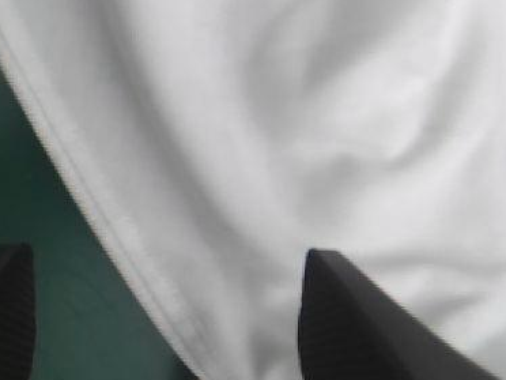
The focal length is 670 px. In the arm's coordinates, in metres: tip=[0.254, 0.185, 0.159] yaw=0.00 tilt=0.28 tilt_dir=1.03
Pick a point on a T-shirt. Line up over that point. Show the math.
T-shirt: at (299, 27)
Spot straight below the gripper: (130, 207)
Offset right in the picture ≈ 0.045 m
Offset up in the picture ≈ 0.050 m
Picture right, in the arm's axes = (cos(yaw), sin(yaw)) = (cos(0.00), sin(0.00)) = (1.000, 0.000)
Picture up, in the arm's axes = (-sin(yaw), cos(yaw)) = (0.000, 1.000)
Move = offset right × picture right + offset up × picture up = 0.045 × (1.000, 0.000) + 0.050 × (0.000, 1.000) = (0.045, 0.050) m
New position = tip + move = (0.254, 0.185) + (0.045, 0.050) = (0.299, 0.235) m
Distance to move = √(0.045² + 0.050²) = 0.067 m
Lined up to begin with (within 0.02 m)? 0.067 ≥ 0.02, so no
